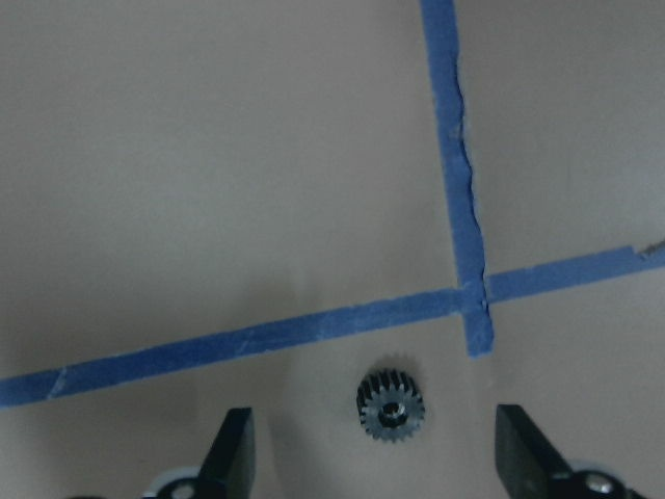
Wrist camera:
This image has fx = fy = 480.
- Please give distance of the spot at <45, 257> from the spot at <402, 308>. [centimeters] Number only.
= 11.4
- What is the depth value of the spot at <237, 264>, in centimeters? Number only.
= 15.3
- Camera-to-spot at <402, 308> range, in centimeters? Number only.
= 16.0
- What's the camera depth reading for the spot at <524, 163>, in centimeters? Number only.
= 15.2
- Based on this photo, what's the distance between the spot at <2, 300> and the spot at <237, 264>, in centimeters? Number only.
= 7.4
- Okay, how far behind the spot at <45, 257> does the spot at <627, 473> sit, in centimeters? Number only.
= 3.1
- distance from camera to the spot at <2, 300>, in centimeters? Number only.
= 15.1
